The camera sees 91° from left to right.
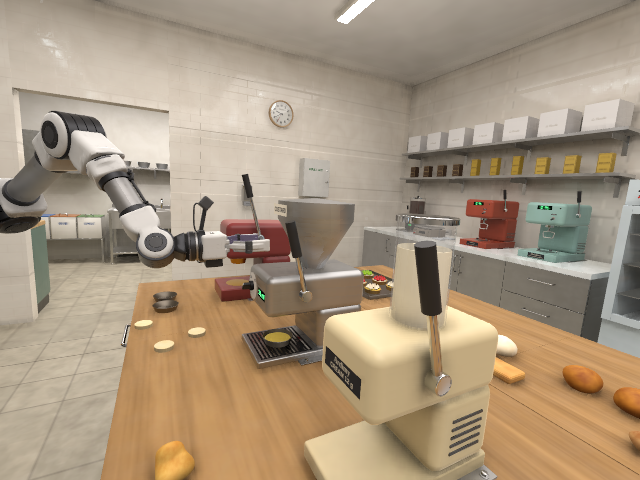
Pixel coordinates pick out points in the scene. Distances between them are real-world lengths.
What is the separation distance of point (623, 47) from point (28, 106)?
24.062 ft

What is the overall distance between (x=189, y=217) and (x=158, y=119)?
327.4 cm

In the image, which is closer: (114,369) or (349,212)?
(349,212)

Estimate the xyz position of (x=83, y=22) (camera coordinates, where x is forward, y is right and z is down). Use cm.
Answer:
(278.4, -211.3, -194.3)

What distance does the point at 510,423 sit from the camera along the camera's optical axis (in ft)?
2.144

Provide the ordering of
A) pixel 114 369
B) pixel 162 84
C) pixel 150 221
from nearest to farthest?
pixel 150 221
pixel 114 369
pixel 162 84

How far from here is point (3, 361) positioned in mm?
2303

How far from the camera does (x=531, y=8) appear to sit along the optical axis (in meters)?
2.577

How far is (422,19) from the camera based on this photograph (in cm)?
282.0

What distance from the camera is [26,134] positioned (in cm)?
461.5

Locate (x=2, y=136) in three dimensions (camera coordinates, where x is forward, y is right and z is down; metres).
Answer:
(2.663, -2.714, -0.885)

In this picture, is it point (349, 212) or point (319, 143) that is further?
point (319, 143)

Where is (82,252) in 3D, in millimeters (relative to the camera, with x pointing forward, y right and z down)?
(5432, -4140, 218)

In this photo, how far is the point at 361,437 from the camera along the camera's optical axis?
0.556m

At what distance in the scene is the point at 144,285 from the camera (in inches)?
55.50

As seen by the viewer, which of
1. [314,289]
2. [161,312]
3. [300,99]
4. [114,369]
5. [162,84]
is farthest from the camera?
[300,99]

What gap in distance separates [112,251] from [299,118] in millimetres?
3796

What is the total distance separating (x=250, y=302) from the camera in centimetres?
126.9

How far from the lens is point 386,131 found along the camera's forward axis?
4.443 meters

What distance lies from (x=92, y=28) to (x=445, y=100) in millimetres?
3867

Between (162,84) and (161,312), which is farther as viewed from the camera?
(162,84)

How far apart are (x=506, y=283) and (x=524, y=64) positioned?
7.369 ft

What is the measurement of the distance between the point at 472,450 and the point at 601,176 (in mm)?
2861
